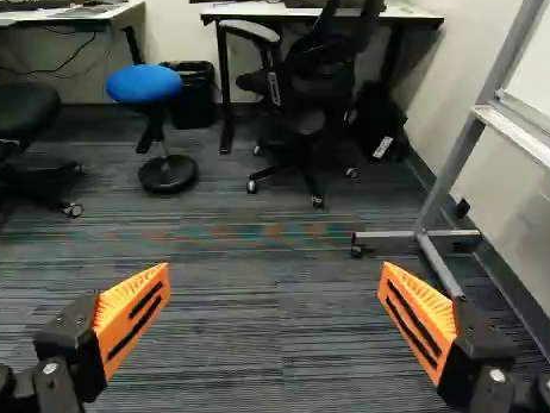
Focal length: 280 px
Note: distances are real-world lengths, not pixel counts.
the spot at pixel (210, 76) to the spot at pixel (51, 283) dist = 1.6 metres.
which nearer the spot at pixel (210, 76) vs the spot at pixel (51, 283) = The spot at pixel (51, 283).
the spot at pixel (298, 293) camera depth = 1.1 metres.
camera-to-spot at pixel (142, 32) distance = 1.9 metres.
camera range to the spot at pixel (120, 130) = 2.0 metres.
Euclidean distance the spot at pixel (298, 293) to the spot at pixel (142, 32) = 2.0 metres.
